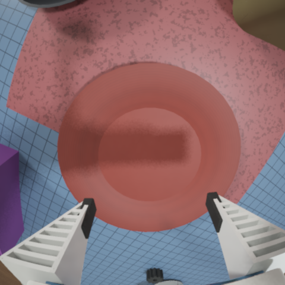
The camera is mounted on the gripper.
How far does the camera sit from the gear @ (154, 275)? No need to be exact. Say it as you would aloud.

twenty-six centimetres

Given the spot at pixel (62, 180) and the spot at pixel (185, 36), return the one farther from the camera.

the spot at pixel (62, 180)

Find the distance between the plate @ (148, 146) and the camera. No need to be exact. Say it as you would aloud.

nineteen centimetres

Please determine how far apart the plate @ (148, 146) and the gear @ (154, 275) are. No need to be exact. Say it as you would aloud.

twenty-three centimetres

